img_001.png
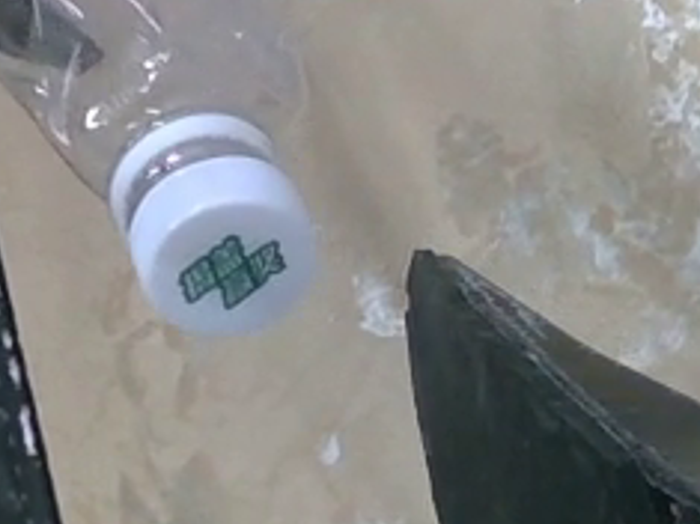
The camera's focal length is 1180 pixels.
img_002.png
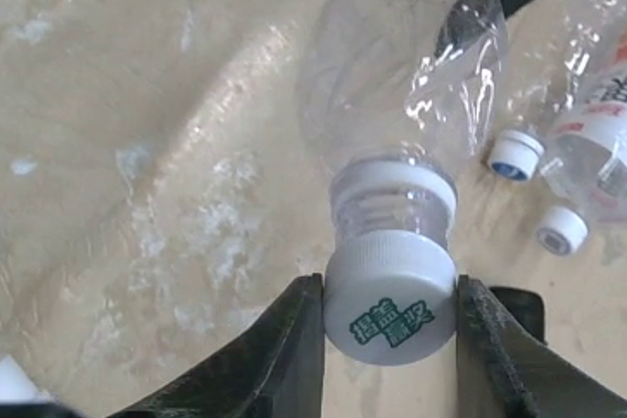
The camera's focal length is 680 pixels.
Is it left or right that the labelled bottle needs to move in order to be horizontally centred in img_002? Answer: left
